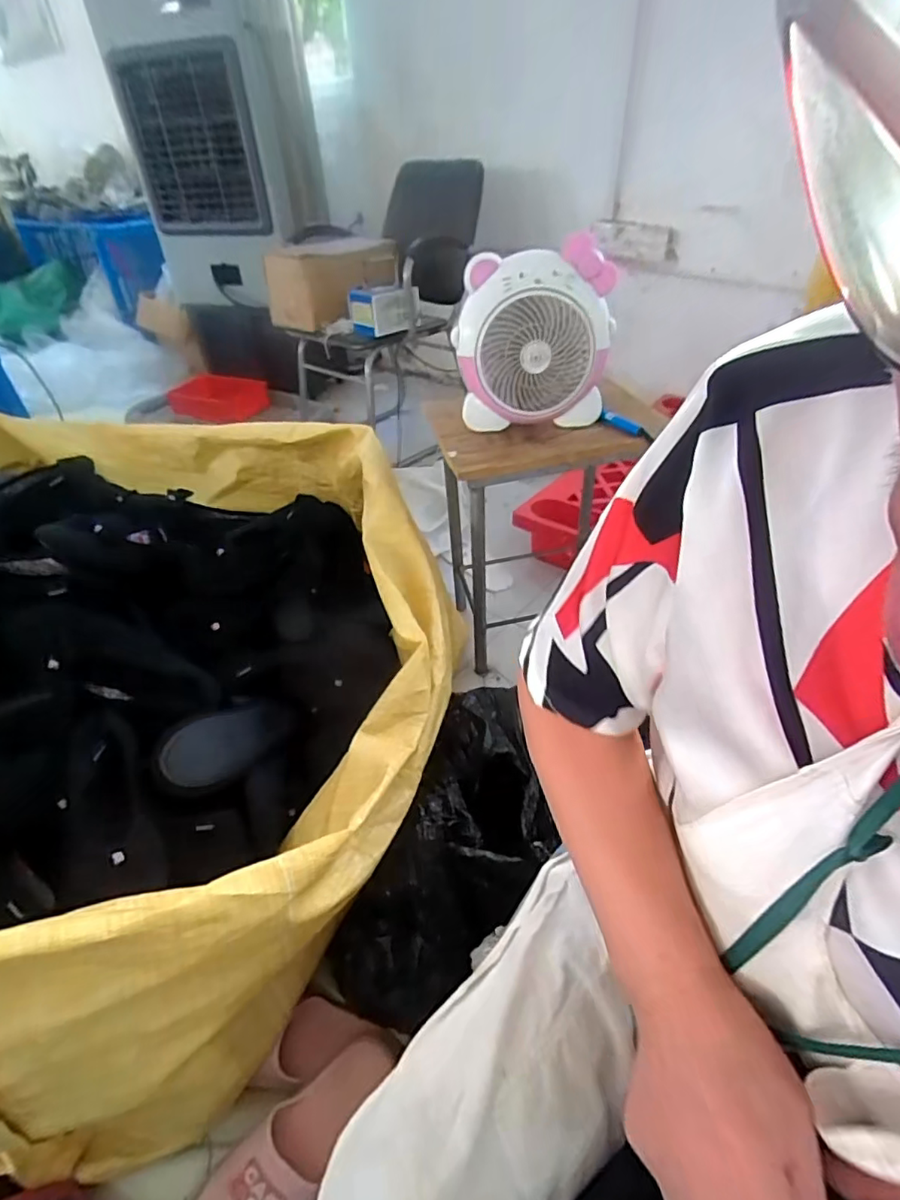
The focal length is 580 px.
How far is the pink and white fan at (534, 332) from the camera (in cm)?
94.5
